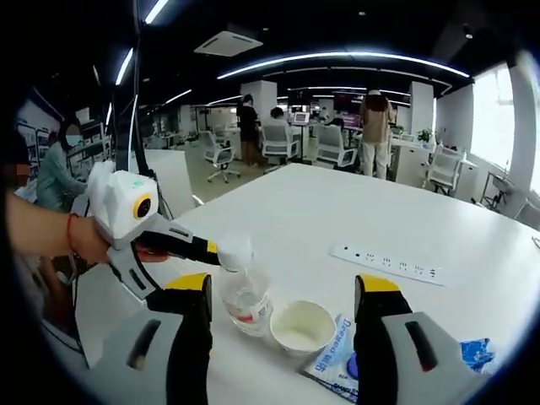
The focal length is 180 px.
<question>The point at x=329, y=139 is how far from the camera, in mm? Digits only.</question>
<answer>2428</answer>
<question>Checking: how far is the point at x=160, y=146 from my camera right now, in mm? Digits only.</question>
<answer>4327</answer>
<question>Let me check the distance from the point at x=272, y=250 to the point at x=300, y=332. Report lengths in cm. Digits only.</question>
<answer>20.2</answer>
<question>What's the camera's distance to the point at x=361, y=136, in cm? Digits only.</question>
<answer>237.2</answer>
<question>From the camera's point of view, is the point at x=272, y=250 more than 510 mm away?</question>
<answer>no</answer>
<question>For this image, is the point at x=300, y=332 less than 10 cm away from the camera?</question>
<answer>no</answer>
